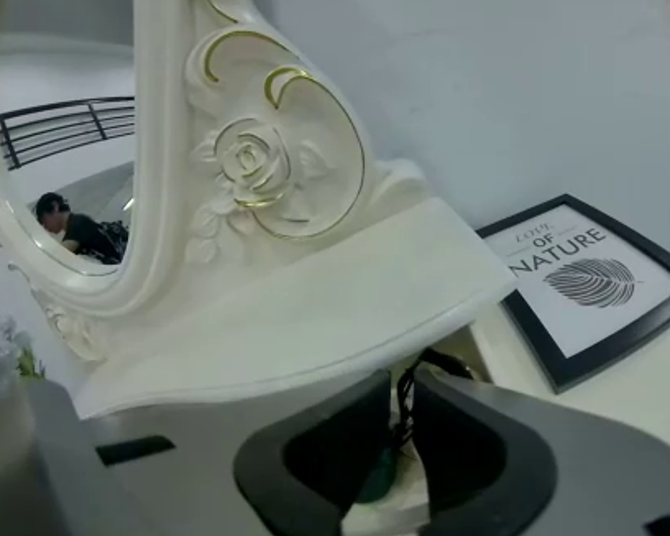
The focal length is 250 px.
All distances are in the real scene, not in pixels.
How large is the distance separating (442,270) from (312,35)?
234 millimetres

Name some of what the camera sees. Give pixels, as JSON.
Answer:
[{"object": "thin black cord", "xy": [404, 392]}]

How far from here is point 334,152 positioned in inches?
7.28

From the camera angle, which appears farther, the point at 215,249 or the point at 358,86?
the point at 215,249

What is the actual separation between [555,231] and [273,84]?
0.299 metres

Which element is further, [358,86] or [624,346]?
[358,86]

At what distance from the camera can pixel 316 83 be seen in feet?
0.508

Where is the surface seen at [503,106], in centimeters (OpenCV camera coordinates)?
(16.4, -16.9, 18.4)

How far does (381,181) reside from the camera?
0.194m

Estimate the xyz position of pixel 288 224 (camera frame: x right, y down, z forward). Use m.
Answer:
(-0.042, -0.038, 0.223)

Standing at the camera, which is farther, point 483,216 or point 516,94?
point 483,216

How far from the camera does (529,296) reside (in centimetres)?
16.3

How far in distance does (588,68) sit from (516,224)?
216mm

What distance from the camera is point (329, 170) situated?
0.637 feet

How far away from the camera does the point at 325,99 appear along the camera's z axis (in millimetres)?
162

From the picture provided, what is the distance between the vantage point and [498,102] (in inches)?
7.20

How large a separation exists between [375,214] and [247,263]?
136 millimetres

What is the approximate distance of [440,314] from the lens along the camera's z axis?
11.3cm
